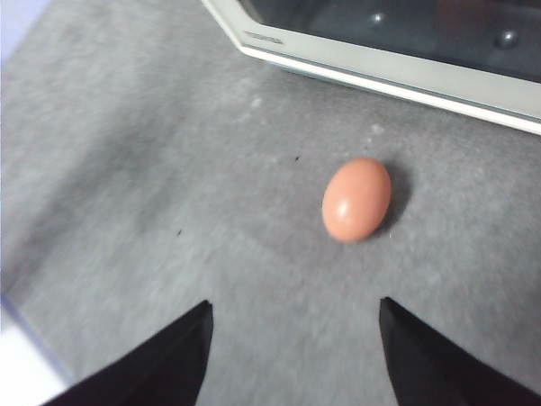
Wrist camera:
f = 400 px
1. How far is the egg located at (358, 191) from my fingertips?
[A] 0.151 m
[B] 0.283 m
[A] 0.151 m
